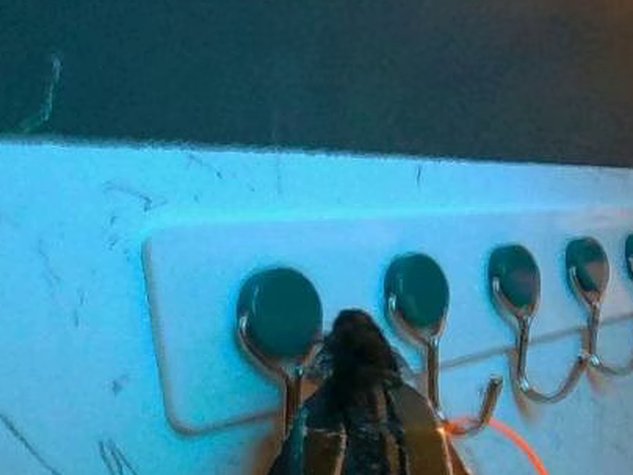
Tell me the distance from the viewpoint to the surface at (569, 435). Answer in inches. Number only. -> 7.3
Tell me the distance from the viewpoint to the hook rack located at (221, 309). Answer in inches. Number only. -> 4.8
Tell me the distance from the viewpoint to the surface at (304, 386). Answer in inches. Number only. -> 4.4
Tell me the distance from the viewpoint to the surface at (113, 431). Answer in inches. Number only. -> 4.1
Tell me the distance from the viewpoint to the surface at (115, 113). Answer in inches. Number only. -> 4.7
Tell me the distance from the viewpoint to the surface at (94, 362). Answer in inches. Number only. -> 4.1
